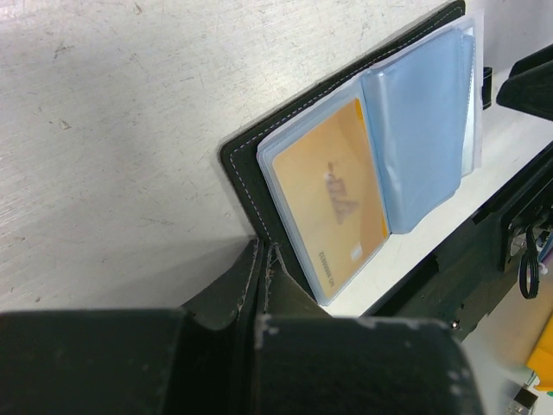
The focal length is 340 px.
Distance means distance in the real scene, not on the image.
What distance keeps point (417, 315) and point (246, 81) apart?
23.3cm

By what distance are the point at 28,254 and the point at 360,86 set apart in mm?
140

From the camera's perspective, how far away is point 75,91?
3.76 inches

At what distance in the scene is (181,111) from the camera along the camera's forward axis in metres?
0.115

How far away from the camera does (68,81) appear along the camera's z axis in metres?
0.094

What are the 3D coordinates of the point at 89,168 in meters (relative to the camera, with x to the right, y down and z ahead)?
(-0.057, -0.013, 0.104)

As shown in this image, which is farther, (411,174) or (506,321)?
(506,321)

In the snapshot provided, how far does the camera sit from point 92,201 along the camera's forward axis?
107 millimetres

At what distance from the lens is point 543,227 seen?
34.3 centimetres

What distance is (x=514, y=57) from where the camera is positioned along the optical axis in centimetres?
23.1

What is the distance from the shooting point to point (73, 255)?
4.30 inches

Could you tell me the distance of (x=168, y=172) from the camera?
11.9 centimetres

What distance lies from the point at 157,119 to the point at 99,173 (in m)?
0.025

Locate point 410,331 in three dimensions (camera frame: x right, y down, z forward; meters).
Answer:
(0.013, 0.012, 0.033)

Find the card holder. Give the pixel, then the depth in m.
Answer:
(244, 160), 0.130 m

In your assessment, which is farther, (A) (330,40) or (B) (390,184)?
(B) (390,184)

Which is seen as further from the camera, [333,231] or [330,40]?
[333,231]

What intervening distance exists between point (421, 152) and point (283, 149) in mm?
87
